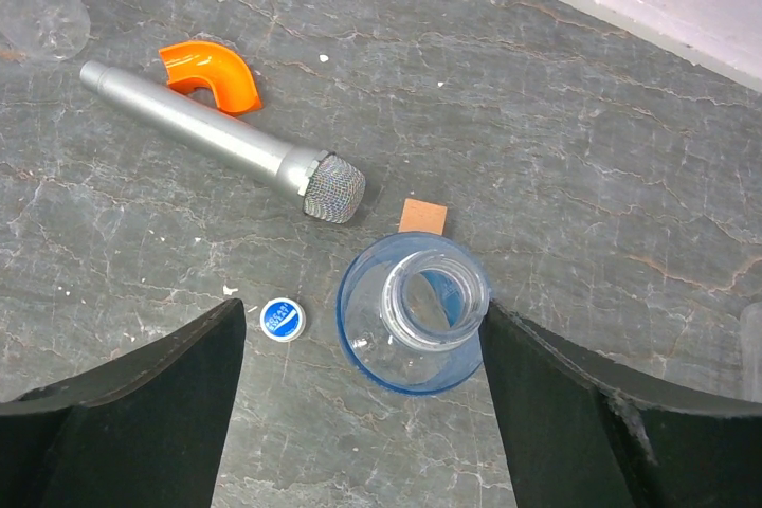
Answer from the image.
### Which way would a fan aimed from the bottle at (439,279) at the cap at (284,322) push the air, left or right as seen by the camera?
left

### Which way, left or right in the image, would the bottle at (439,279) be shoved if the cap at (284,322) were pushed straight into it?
right

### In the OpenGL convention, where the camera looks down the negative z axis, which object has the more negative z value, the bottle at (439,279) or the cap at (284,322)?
the cap

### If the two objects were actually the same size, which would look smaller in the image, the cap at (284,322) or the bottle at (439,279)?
the cap

